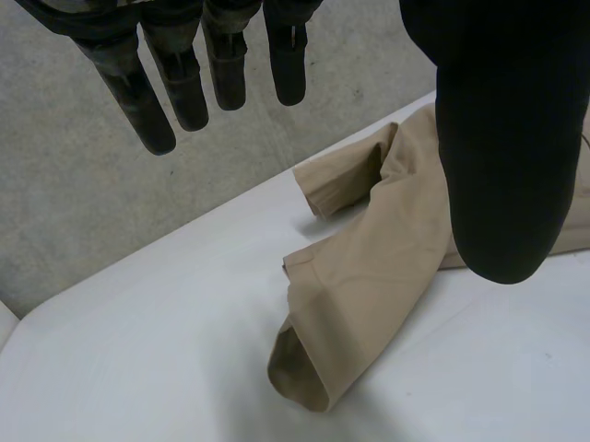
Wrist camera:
Query: How far off is the open hem at (300, 368) from whoever took this picture, in meters?
Result: Estimated at 0.267 m.
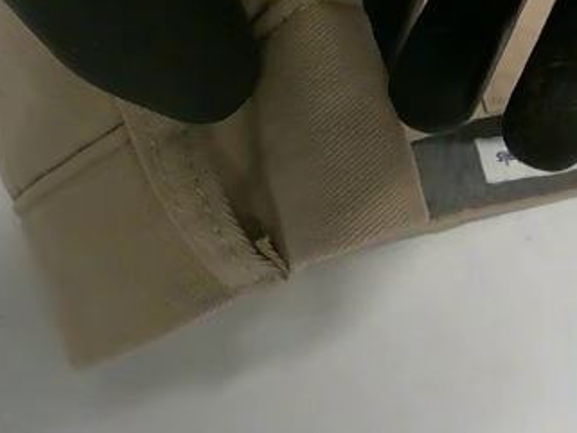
Query: How far off is the spot at (362, 121) from whoever took this picture, in meters?
Result: Estimated at 0.108 m.
